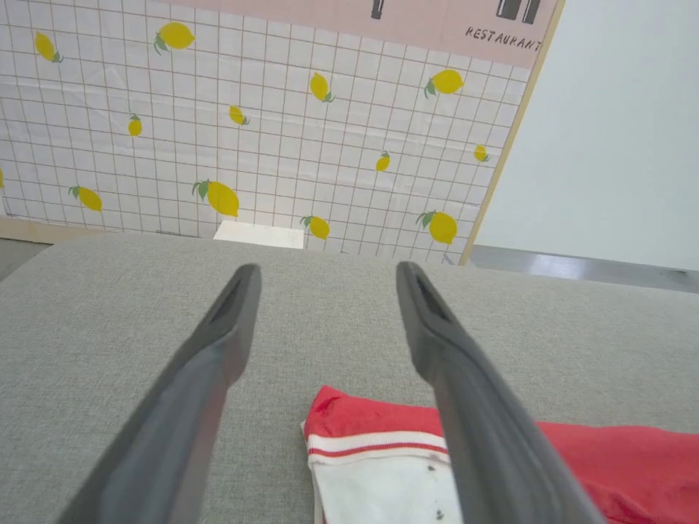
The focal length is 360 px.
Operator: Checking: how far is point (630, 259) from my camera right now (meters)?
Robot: It's 1.336 meters away.
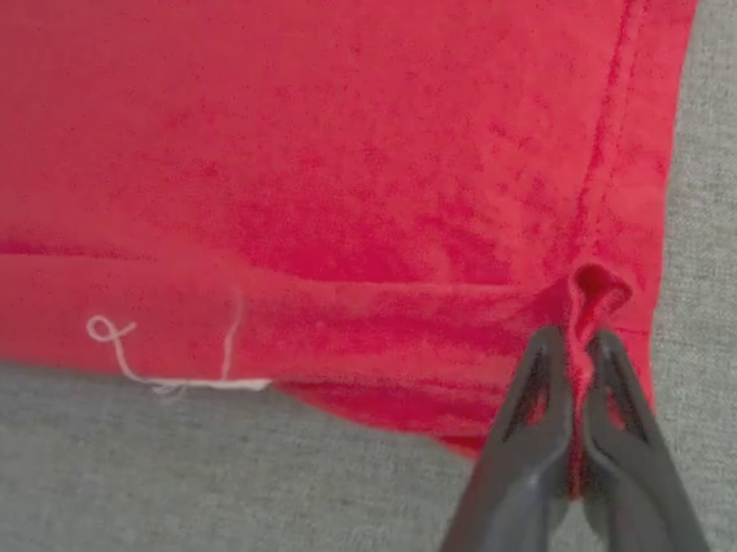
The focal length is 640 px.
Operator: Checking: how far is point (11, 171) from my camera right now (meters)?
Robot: It's 0.181 meters away.
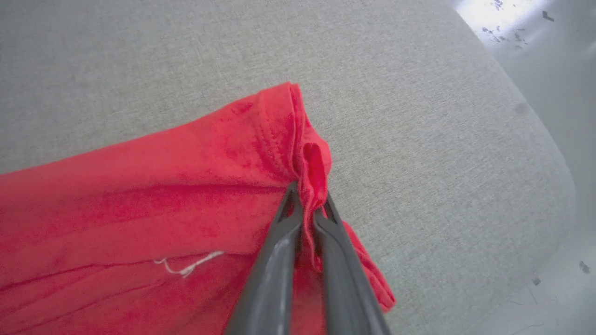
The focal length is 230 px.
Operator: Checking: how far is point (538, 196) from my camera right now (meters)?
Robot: It's 0.173 meters away.
